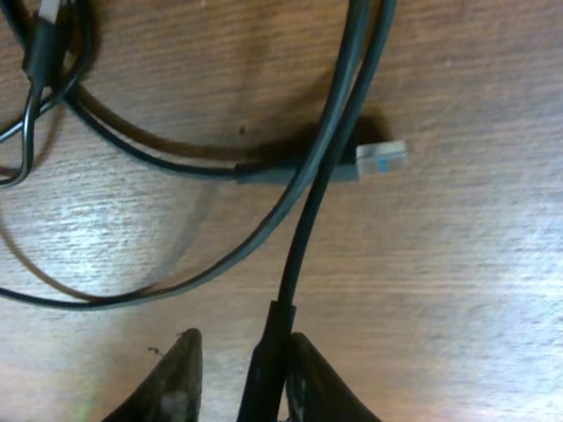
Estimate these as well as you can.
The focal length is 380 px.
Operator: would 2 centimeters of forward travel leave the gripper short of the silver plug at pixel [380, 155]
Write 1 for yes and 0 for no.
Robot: 1
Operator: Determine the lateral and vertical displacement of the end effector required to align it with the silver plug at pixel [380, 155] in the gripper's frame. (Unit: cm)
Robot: right by 3.8, then up by 4.0
